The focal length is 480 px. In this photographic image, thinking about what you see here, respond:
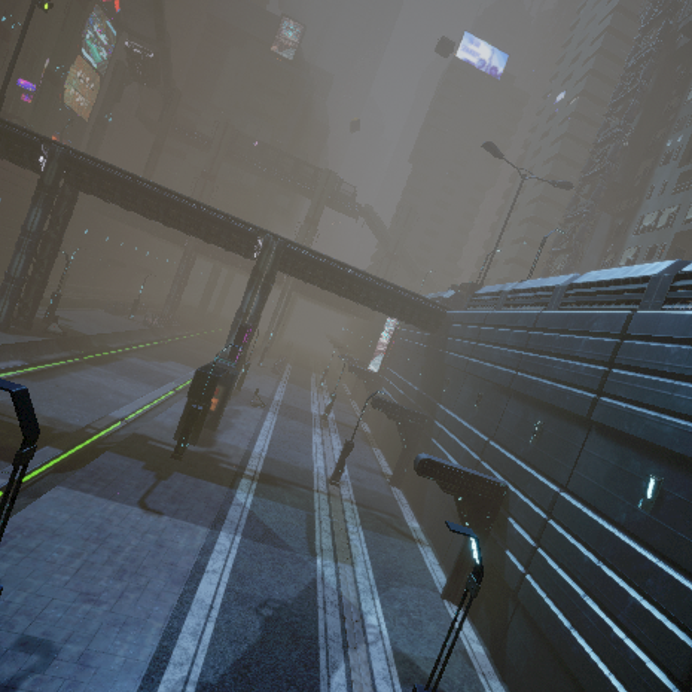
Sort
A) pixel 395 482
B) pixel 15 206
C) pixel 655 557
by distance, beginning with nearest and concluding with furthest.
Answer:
pixel 655 557 < pixel 395 482 < pixel 15 206

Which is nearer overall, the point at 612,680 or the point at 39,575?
the point at 612,680

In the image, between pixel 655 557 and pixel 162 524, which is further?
pixel 162 524

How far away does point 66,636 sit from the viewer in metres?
10.5

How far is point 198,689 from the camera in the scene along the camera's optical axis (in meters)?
10.1

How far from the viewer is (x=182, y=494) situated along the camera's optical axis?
61.2ft

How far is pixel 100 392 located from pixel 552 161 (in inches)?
2404

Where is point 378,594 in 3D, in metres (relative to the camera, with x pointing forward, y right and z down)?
(16.14, 1.18, 8.67)

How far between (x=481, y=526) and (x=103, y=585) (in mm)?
12002

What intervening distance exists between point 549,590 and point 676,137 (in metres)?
42.1

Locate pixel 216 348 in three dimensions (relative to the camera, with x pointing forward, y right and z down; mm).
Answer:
(66905, -17225, 617)

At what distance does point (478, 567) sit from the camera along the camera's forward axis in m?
8.22

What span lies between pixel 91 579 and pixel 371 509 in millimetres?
14105

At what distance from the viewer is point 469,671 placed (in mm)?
13498

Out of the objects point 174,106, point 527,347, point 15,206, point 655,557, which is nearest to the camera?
point 655,557

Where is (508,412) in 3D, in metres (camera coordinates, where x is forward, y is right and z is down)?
(19.64, 6.98, 2.90)

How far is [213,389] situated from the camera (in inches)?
921

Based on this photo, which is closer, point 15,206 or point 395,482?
point 395,482

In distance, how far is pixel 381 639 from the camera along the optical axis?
1373cm

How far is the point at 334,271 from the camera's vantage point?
32.9 meters

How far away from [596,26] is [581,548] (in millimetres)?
80824

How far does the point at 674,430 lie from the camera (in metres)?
10.7

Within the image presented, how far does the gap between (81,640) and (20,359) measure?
2353cm
